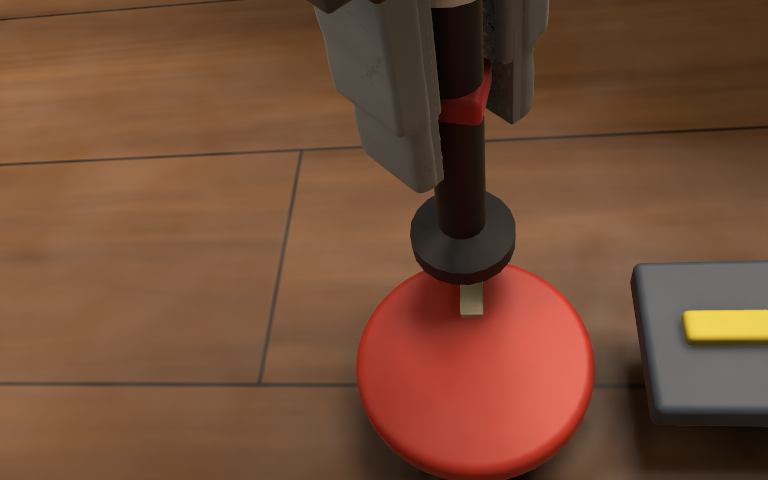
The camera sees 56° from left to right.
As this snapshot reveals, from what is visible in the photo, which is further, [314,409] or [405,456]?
[314,409]

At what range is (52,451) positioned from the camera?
1.035 feet

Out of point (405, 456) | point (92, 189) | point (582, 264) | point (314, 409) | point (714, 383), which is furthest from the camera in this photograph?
point (92, 189)

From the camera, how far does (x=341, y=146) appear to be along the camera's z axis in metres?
0.40

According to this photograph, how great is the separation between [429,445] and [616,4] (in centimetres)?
29.9

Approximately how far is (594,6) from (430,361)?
26.4 cm

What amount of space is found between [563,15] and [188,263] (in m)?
0.26

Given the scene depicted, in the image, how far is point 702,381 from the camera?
0.24m

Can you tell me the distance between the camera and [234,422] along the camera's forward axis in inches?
12.24

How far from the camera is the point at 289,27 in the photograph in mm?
465

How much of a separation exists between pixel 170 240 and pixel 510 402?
0.20 m

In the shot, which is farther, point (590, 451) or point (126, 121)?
point (126, 121)

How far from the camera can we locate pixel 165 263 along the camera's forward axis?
0.37 m

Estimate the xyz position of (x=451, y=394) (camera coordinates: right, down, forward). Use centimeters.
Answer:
(2.5, 5.8, 27.2)

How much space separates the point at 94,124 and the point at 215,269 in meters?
0.15

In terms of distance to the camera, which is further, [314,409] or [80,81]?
[80,81]

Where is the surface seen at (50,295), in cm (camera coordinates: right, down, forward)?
(-16.8, 2.8, 36.6)

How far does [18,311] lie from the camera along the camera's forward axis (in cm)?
36.3

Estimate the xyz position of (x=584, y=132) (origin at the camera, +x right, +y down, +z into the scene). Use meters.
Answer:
(0.104, -0.056, 0.377)

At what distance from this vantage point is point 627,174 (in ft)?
1.17

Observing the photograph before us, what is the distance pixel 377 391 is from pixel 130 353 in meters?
0.13

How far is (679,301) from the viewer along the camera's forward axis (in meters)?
0.26

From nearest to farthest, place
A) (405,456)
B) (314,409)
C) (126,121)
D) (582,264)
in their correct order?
(405,456), (314,409), (582,264), (126,121)
